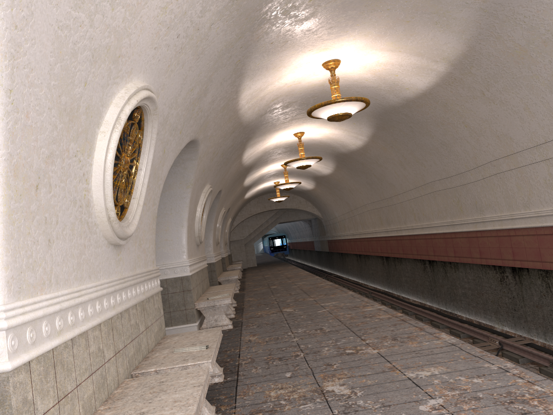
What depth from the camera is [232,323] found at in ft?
27.6

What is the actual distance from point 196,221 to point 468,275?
601 centimetres

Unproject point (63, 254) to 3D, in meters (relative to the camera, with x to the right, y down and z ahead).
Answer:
(-1.15, 0.25, 2.60)

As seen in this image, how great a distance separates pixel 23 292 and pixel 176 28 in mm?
2386

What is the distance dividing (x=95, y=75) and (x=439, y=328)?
9.35 m

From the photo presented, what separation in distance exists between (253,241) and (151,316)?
79.9ft

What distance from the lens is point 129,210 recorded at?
391cm

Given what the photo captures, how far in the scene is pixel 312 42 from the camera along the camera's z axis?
662 centimetres

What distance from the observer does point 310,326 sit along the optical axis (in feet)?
23.4

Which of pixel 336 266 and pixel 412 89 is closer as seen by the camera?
pixel 412 89

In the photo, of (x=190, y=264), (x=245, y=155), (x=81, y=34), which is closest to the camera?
(x=81, y=34)

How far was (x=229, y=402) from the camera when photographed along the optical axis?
4176 millimetres

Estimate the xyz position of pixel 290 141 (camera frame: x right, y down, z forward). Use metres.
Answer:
(0.38, -1.83, 13.32)

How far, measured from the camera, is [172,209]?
7.81m

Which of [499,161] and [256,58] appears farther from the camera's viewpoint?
[499,161]

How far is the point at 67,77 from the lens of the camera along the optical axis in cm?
242

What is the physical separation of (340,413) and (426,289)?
10.2 metres

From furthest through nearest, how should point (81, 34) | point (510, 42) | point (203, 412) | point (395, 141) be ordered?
1. point (395, 141)
2. point (510, 42)
3. point (203, 412)
4. point (81, 34)

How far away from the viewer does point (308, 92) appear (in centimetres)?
897

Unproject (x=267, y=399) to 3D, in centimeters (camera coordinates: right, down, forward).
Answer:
(-8, 165, 410)

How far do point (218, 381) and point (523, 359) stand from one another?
498 cm

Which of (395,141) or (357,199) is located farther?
(357,199)

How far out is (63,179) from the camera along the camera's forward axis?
259 cm
